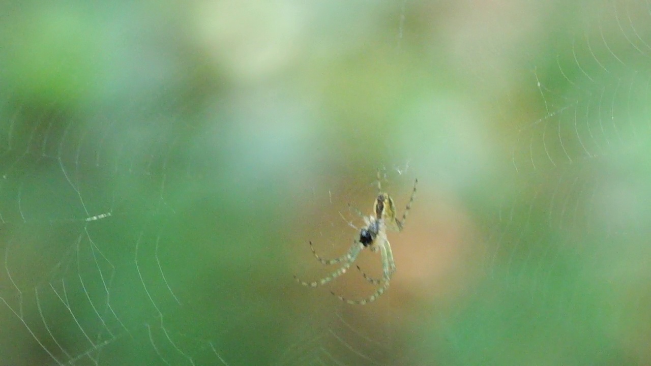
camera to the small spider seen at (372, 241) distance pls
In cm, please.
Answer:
About 10.4 cm.
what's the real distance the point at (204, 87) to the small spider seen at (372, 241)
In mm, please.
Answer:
About 31 mm.
